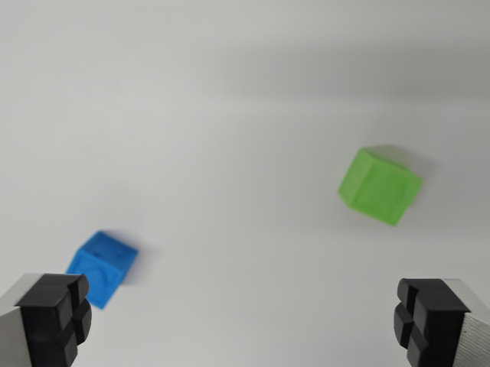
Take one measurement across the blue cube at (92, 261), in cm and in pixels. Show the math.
True size: about 5.8 cm
Edge pixels: (76, 250), (121, 282)
Size in the image = sqrt((121 - 76)^2 + (282 - 250)^2) = 55 px
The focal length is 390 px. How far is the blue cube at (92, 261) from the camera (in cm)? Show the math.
Distance = focal length * true size / size in the image = 390 * 5.8 / 55 = 41.1 cm
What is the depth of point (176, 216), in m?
0.453
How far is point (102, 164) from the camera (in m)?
0.439
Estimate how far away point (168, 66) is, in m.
0.408
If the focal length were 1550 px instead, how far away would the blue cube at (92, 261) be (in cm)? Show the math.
Distance = focal length * true size / size in the image = 1550 * 5.8 / 55 = 163.5 cm
